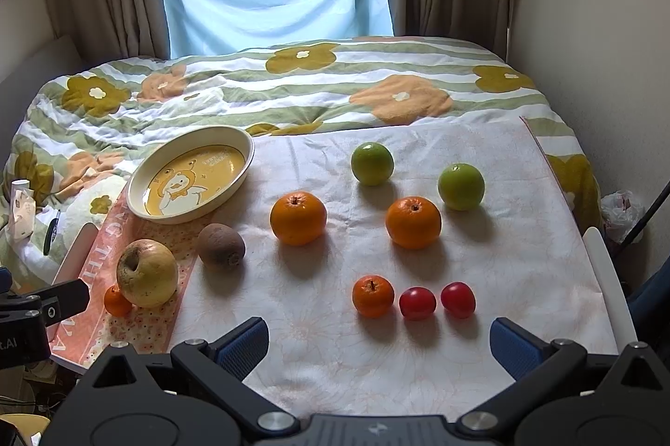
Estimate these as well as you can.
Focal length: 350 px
**Question:** Suppose the kiwi gets packed so it sits right over the small red tomato at column 458, row 300. In the photo, does the kiwi move left or right?
a: right b: left
**Answer:** a: right

**Question:** Interpolating halfway from the small red tomato at column 458, row 300 toward the kiwi, is the new point to the left or right of where you started?
a: left b: right
**Answer:** a: left

**Question:** To slide the bowl at column 197, row 170 away from the centre of the photo, which side of it should I push, left or right?
a: left b: right
**Answer:** b: right

